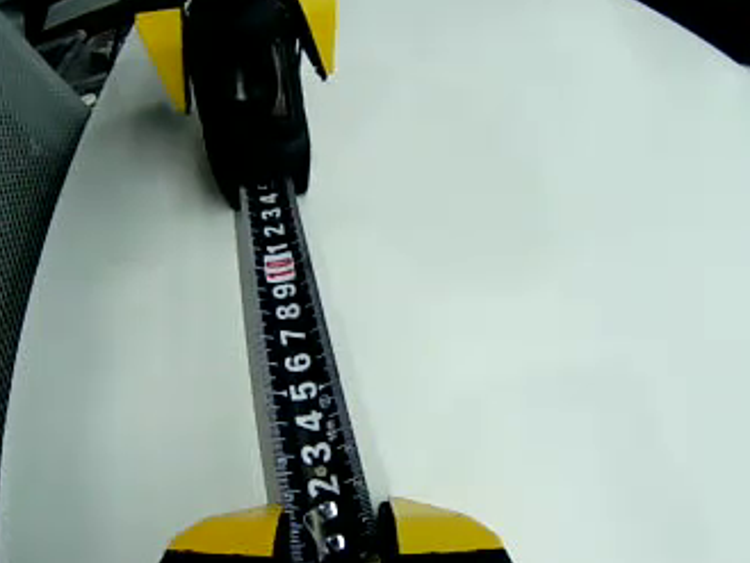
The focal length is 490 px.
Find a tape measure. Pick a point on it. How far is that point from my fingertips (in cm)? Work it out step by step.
Where the fingertips would meet: at (335, 501), depth ≈ 12.5 cm
Tape measure: at (320, 488), depth ≈ 12.3 cm
Ahead = object depth - fingertip depth = 12.3 - 12.5 = -0.2 cm
Right of the fingertips ≈ -0.4 cm
Down from the fingertips ≈ -0.5 cm
Distance = √(ahead² + right² + down²) = √((-0.2)² + (-0.4)² + (-0.5)²) = 0.7 cm
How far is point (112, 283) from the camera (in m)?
0.190
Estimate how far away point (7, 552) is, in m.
0.119
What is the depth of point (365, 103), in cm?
25.9
